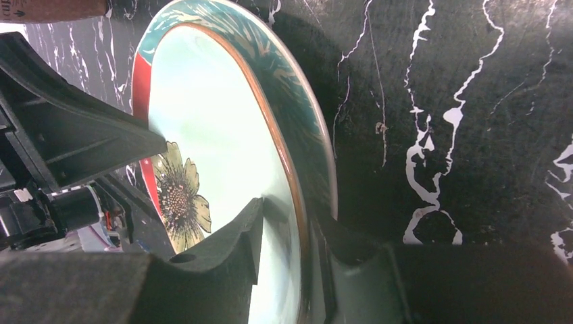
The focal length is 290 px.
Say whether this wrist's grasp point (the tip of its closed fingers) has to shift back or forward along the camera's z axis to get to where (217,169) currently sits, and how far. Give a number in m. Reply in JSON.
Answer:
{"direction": "forward", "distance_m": 0.055}

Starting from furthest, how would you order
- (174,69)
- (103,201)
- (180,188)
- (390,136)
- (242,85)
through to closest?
(103,201) → (180,188) → (174,69) → (242,85) → (390,136)

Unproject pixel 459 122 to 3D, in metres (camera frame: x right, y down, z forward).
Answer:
(0.071, -0.018, 0.120)

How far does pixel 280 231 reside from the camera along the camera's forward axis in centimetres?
15.7

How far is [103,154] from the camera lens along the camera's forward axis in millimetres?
220

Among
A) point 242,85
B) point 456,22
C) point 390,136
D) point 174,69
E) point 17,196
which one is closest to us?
point 456,22

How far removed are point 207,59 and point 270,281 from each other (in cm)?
13.6

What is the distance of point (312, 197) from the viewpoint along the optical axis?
0.421 ft

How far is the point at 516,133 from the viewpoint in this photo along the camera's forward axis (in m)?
0.109

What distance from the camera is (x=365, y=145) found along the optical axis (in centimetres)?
15.1

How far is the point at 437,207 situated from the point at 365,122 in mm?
52

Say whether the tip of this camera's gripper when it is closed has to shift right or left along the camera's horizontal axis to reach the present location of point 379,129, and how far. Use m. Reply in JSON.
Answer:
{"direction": "right", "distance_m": 0.053}

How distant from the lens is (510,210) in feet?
0.382

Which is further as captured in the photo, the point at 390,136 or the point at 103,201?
the point at 103,201

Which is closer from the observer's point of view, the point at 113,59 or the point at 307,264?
the point at 307,264

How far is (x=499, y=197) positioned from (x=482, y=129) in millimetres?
29

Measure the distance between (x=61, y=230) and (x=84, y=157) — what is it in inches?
11.81

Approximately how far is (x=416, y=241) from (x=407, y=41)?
0.095m

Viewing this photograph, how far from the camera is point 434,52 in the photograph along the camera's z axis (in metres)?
0.119

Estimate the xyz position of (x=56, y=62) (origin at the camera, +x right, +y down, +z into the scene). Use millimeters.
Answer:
(-363, -162, 456)

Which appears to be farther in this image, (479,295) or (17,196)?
(17,196)

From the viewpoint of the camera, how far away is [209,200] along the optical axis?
21.9 cm

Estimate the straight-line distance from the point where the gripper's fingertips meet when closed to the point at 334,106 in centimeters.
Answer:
5.9

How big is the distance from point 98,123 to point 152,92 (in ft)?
0.147

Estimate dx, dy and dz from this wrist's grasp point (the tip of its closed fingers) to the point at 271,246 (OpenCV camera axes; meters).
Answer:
(-0.001, 0.029, 0.017)

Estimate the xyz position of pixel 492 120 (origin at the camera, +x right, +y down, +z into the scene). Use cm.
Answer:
(8.0, -1.7, 11.2)

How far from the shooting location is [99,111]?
21.2 centimetres
